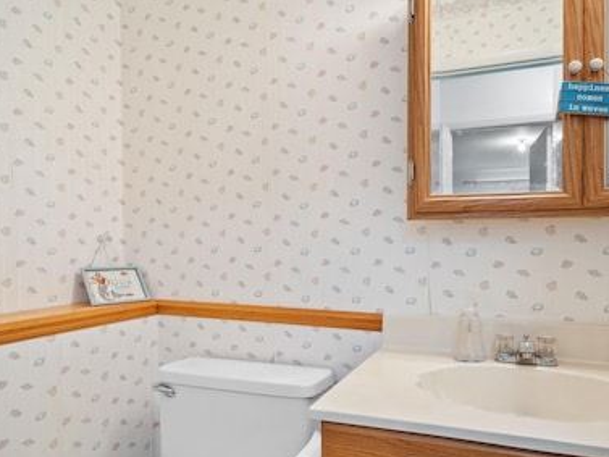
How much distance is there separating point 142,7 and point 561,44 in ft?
4.97

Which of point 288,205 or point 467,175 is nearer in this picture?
point 467,175

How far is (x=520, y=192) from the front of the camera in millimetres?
1078

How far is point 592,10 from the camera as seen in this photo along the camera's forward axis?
102 cm

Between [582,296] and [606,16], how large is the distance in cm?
69

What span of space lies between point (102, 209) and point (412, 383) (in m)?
1.34

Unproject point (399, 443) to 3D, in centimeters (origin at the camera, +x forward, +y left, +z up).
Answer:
(76, -18, -40)

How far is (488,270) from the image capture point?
3.92 ft

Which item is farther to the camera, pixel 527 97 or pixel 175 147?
pixel 175 147

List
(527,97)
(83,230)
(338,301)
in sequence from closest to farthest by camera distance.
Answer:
(527,97) → (338,301) → (83,230)

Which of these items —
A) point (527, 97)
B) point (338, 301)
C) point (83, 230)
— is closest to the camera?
point (527, 97)

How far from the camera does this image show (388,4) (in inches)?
54.1

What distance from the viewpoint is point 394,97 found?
135 cm

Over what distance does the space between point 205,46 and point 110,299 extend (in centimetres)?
97

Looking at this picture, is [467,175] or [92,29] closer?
[467,175]

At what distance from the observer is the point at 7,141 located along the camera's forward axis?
4.79 ft

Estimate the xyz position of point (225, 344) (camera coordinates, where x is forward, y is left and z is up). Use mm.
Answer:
(1584, 278, -427)

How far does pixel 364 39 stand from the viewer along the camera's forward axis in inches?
55.0

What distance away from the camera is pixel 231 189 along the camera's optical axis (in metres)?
1.60

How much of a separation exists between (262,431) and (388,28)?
128 centimetres

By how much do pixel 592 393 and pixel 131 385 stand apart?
4.89ft

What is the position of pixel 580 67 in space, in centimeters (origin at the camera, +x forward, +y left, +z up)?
(101, -67, 39)

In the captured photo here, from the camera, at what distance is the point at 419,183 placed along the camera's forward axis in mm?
1183
